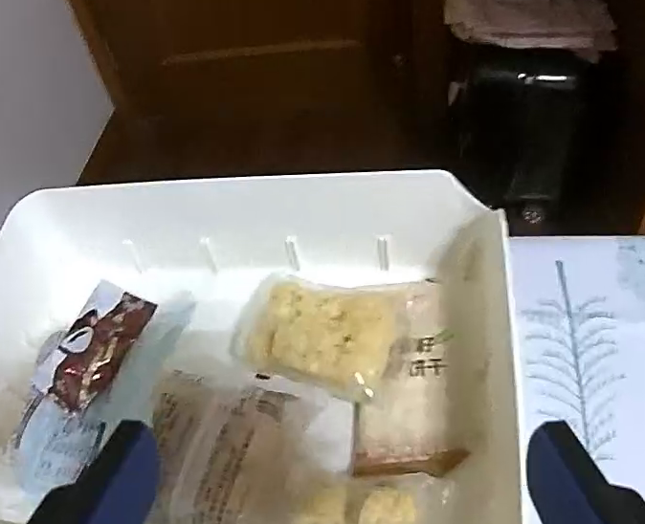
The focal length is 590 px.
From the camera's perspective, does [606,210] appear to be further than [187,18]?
No

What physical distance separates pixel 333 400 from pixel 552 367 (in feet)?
0.439

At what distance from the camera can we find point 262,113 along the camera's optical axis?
5.145 feet

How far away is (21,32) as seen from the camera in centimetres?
113.6

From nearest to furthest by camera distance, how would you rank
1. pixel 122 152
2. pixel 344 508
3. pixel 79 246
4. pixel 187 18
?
pixel 344 508 < pixel 79 246 < pixel 187 18 < pixel 122 152

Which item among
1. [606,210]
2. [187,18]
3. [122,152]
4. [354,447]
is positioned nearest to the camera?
[354,447]

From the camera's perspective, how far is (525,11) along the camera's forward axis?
902 millimetres

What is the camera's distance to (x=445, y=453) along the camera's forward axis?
296mm

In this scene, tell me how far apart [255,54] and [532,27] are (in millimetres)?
758

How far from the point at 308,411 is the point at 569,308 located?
0.179m

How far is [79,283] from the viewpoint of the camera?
41.2 cm

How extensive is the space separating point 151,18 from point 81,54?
8.50 inches

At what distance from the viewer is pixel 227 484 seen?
271 millimetres

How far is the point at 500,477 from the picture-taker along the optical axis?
0.768 ft

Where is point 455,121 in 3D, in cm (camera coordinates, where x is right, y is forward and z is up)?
(26.4, 112.3, 28.0)

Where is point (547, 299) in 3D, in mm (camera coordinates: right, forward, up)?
(145, 359, -24)

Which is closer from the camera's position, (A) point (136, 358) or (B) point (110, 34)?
(A) point (136, 358)

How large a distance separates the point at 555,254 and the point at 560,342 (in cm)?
6.9

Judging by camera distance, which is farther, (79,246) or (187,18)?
(187,18)

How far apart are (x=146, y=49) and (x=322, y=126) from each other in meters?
0.519

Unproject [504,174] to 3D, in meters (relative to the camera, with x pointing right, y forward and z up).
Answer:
(0.368, 1.139, 0.178)

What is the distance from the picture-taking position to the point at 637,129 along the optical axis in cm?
82.0

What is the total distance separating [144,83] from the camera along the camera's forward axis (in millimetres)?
1526
